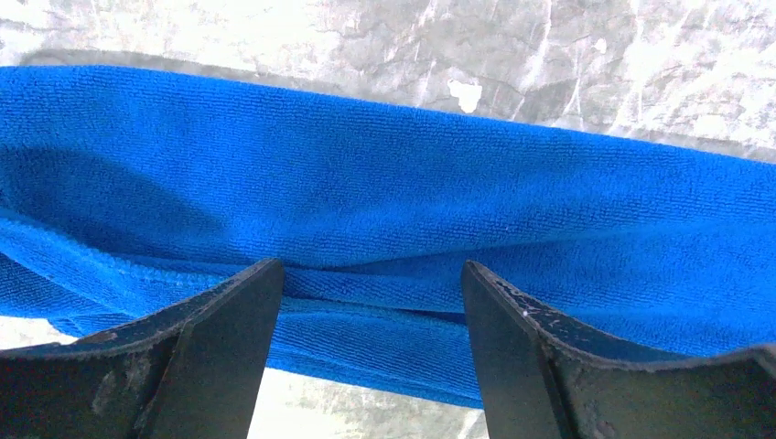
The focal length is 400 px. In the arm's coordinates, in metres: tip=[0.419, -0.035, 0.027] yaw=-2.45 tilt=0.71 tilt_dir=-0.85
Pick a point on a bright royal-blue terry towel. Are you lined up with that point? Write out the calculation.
Bright royal-blue terry towel: pixel (178, 176)
Going straight down, the gripper lands at: (371, 263)
Offset right in the image ~ -0.078 m
Offset up in the image ~ 0.032 m
Image right, in the arm's axes = (cos(yaw), sin(yaw)) = (cos(-2.45), sin(-2.45)) = (-0.770, -0.638)
Image up, in the arm's axes = (-sin(yaw), cos(yaw)) = (0.638, -0.770)
Move = offset right * image right + offset up * image up = -0.078 * (-0.770, -0.638) + 0.032 * (0.638, -0.770) = (0.080, 0.025) m
New position = tip + move = (0.419, -0.035) + (0.080, 0.025) = (0.499, -0.010) m
Distance to move = sqrt(0.080**2 + 0.025**2) = 0.084 m
Lined up (within 0.02 m)? 0.084 >= 0.02, so no
